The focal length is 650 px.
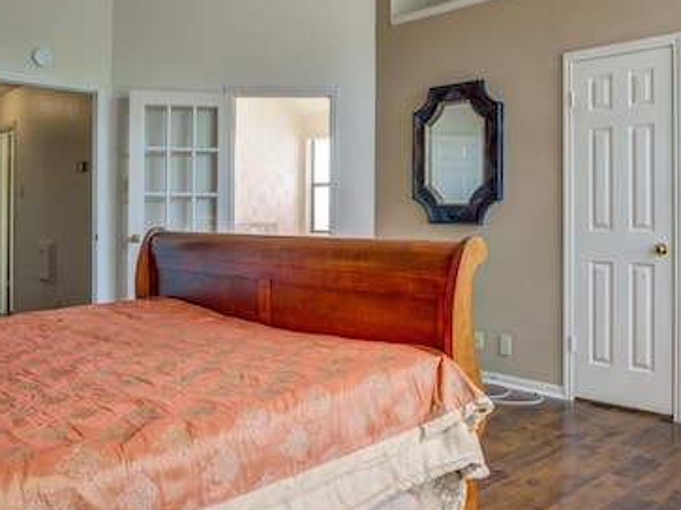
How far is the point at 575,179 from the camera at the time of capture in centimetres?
372

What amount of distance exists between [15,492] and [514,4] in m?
3.81

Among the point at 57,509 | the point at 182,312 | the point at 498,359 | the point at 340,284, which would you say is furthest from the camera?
the point at 498,359

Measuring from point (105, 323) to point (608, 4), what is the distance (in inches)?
121

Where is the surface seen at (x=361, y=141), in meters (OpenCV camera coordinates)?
(0.16, -0.87, 4.87)

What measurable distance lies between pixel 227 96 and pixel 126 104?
757mm

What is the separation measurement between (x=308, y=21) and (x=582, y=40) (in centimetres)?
210

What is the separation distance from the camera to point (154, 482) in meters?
1.25

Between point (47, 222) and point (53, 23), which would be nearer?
point (53, 23)

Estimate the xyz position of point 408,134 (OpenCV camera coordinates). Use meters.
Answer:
(0.50, -0.88, 4.63)

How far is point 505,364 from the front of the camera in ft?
13.6

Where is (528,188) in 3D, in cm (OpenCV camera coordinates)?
(118, -42, 397)

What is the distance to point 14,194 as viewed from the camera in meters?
7.23

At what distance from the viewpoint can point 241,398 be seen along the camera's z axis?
149 cm

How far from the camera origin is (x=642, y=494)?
247 cm

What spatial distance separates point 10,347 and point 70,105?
15.1 ft

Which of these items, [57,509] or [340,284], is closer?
[57,509]

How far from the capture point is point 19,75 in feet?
14.9

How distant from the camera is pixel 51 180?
6.41 metres

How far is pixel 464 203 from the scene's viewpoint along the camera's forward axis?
4.30 m

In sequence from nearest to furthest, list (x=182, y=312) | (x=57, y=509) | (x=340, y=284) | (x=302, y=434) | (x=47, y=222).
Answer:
(x=57, y=509) < (x=302, y=434) < (x=340, y=284) < (x=182, y=312) < (x=47, y=222)

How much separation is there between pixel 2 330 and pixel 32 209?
491cm
